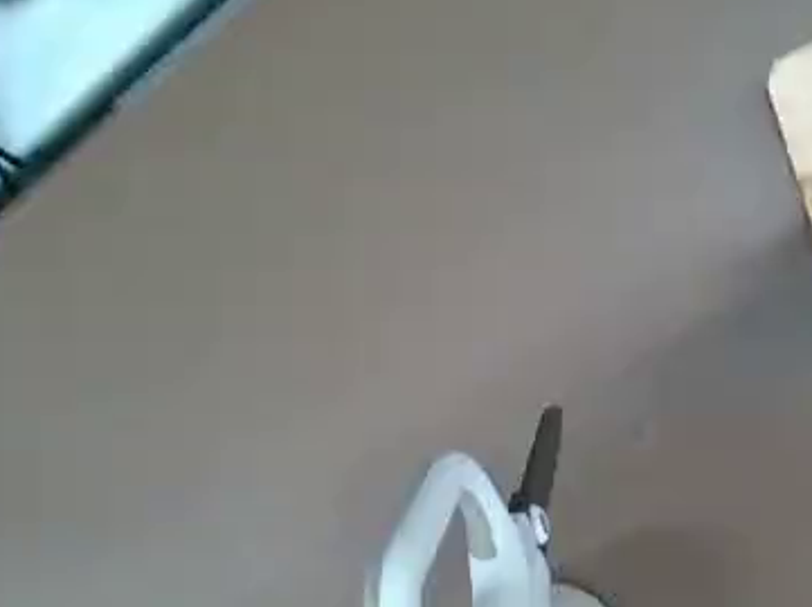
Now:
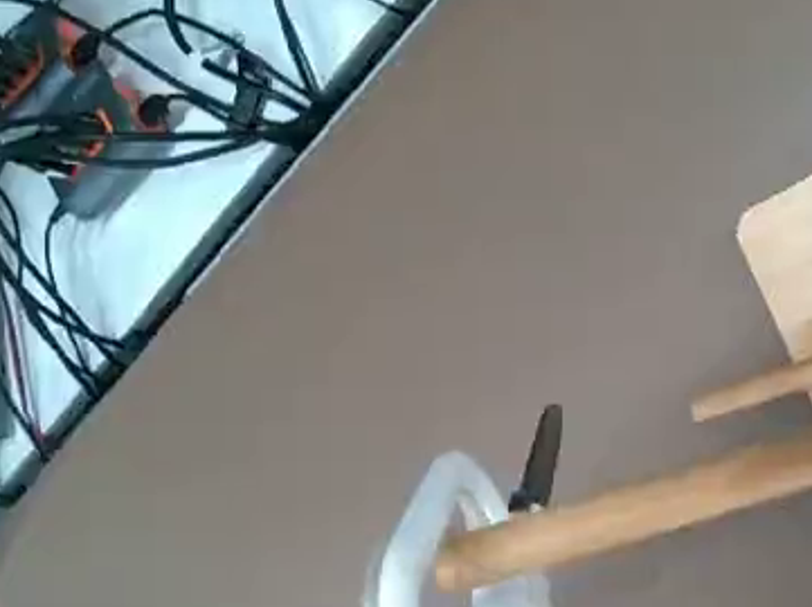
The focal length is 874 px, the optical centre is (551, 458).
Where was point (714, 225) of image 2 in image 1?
[737, 78]
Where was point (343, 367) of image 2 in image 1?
[309, 198]
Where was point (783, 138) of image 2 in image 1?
out of view
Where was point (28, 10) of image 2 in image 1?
out of view
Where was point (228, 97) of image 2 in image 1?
out of view
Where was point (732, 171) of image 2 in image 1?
[766, 22]
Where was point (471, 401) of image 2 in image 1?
[457, 243]
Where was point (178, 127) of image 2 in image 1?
out of view
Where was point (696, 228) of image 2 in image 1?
[723, 76]
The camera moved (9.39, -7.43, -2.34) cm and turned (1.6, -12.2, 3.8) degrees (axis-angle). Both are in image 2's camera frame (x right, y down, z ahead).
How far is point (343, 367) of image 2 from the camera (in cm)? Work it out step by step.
In image 1: (309, 198)
Lens distortion: small
Corrected for the turn = (309, 198) rotated by (-1.6, 12.2, -3.8) degrees = (487, 243)
Disparity in x = 487 - 343 = 144 px
Pixels from centre = 487 - 551 = -64 px
Depth = (focal length * move right - pixels from centre * move ahead) / disparity = (874 * 9.39 - (-64) * (-2.34)) / 144 = (8206.86 - 149.76) / 144 = 8057.1 / 144 = 56.0 cm
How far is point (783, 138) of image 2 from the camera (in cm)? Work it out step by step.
In image 1: out of view, so can't triangulate
Estimated depth: about 42.1 cm
